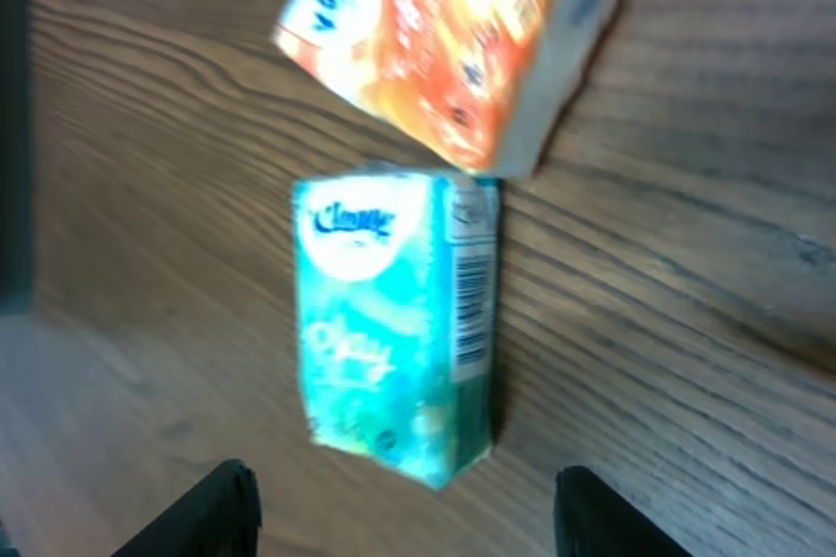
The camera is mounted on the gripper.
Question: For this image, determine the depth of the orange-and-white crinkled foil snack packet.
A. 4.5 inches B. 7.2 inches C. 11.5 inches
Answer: A.

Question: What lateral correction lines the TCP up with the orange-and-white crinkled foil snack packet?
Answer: 0.2 inches to the right

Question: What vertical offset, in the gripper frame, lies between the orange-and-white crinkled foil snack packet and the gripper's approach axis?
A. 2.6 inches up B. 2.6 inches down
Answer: A.

